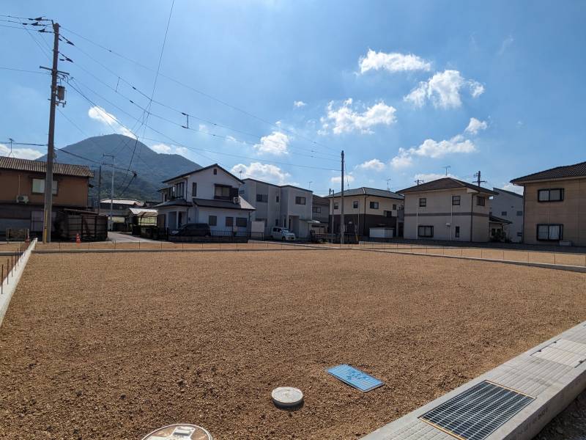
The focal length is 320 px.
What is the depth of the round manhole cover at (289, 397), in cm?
282.6
